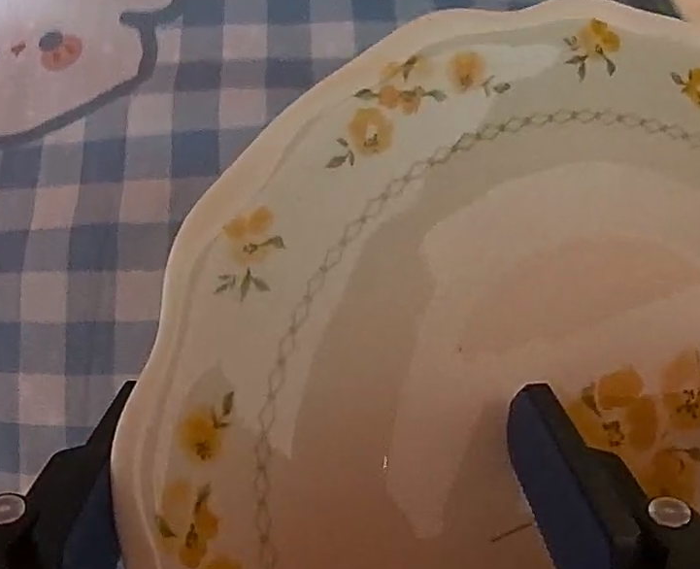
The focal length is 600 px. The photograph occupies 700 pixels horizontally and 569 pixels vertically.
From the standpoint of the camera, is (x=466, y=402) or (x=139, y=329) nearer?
(x=466, y=402)

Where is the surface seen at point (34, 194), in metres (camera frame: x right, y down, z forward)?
(-0.096, -0.026, 0.163)

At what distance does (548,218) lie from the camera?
131 millimetres

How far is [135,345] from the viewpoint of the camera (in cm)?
15.3

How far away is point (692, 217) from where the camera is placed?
13.5 cm

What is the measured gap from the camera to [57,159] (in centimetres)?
16.6

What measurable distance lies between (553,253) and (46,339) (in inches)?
5.30

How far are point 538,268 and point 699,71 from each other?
0.221 ft

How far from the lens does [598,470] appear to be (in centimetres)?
8.5

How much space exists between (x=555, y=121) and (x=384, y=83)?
0.144 ft

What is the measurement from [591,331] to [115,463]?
103 mm

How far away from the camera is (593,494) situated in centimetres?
7.9

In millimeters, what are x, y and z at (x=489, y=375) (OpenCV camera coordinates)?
(30, 20, 125)

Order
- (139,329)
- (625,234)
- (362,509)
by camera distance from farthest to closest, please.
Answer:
(139,329)
(625,234)
(362,509)

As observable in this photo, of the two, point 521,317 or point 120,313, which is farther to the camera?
point 120,313

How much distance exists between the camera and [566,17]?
120mm

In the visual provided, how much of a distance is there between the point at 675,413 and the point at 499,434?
4.6 cm

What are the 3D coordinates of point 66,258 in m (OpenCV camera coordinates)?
(-0.081, -0.006, 0.158)

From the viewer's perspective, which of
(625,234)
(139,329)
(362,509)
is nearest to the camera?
(362,509)

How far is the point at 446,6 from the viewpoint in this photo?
7.66 inches

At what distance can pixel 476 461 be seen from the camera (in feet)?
0.395

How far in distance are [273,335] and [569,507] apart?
0.195 feet

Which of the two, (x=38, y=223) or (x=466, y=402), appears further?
(x=38, y=223)
